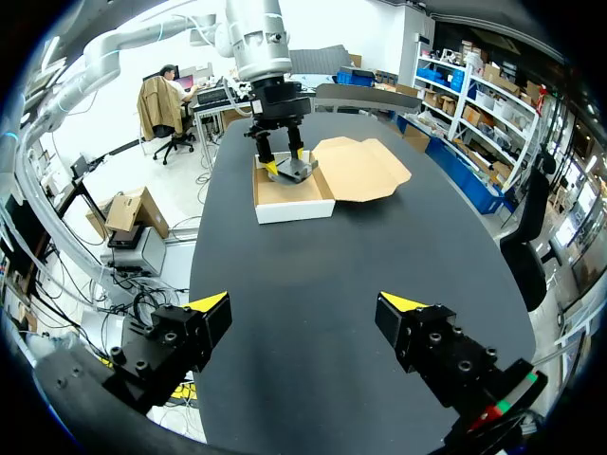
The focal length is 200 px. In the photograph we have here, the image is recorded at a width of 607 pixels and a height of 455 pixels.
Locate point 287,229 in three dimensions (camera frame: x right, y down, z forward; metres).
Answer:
(-0.032, 0.004, 0.356)

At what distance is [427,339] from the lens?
0.057 meters

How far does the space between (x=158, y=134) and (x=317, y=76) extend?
7.013 ft

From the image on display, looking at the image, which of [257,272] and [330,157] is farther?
[330,157]

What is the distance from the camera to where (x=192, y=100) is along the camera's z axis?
1845mm

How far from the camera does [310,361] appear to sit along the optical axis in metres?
0.213

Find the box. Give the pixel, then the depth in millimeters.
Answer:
(294, 211), 358 millimeters

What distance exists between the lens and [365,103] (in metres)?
1.848

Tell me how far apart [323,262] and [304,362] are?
15.8 centimetres

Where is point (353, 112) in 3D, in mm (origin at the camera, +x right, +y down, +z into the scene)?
(689, -1669, 2483)

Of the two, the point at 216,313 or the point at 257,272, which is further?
the point at 257,272

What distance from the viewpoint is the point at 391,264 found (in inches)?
12.32

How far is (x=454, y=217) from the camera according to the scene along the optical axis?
15.88 inches

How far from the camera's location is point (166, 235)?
3.943 feet

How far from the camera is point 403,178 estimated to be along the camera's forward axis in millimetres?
365

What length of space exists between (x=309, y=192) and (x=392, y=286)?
0.254 m

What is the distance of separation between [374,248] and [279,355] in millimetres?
232
